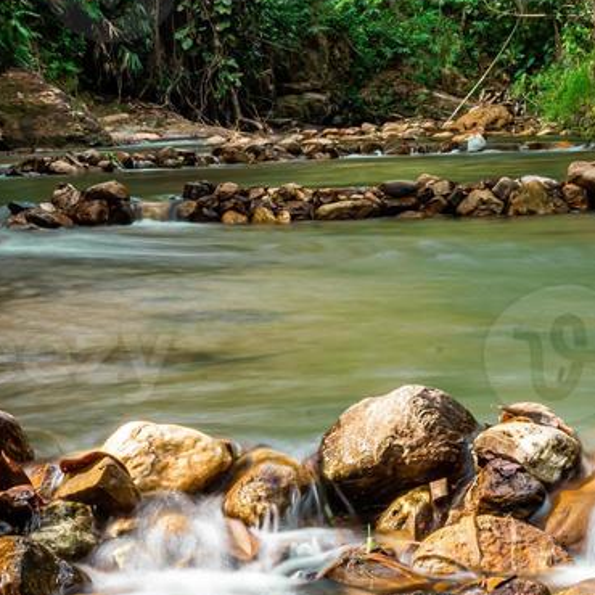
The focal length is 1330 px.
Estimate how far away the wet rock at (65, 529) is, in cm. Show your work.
Edges: (41, 510), (97, 548)
Physical size ≈ 15.7 cm
Size in the image = sqrt((97 - 41)^2 + (548 - 510)^2) = 68 px
Distance = focal length * physical size / size in the image = 1330 * 15.7 / 68 = 307.1 cm
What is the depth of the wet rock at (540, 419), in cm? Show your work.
Edges: (499, 414), (578, 435)
Physical size ≈ 21.8 cm
Size in the image = sqrt((578 - 499)^2 + (435 - 414)^2) = 82 px
Distance = focal length * physical size / size in the image = 1330 * 21.8 / 82 = 353.6 cm
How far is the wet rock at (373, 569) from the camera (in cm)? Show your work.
Edges: (321, 573), (429, 584)
Physical size ≈ 24.8 cm
Size in the image = sqrt((429 - 321)^2 + (584 - 573)^2) = 109 px
Distance = focal length * physical size / size in the image = 1330 * 24.8 / 109 = 302.6 cm
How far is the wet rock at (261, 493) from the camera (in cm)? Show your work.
Edges: (285, 454), (250, 528)
Physical size ≈ 20.6 cm
Size in the image = sqrt((285 - 250)^2 + (528 - 454)^2) = 82 px
Distance = focal length * physical size / size in the image = 1330 * 20.6 / 82 = 334.1 cm
